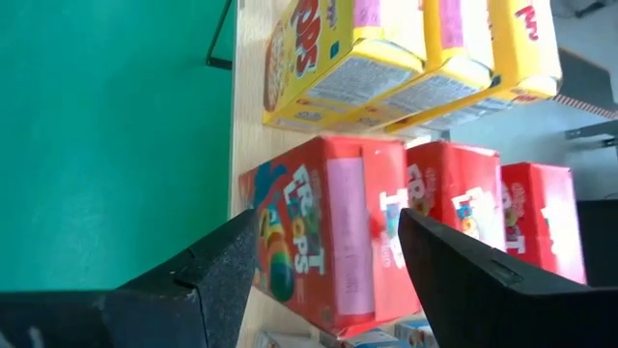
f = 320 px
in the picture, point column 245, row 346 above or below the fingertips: Below.
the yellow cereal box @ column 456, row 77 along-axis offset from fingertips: 70 millimeters.
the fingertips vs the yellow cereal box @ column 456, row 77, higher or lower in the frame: Lower.
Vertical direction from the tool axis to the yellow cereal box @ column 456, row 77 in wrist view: Up.
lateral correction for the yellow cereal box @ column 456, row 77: 65 millimeters to the right.
